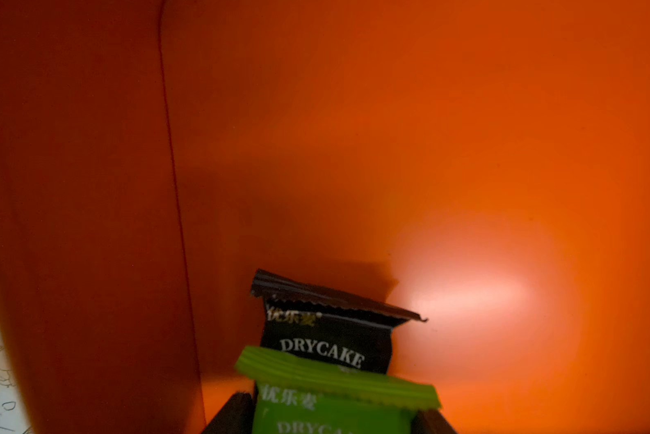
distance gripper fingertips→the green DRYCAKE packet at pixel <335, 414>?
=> ~2.3 centimeters.
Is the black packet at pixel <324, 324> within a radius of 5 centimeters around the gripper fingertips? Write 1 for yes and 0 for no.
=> 1
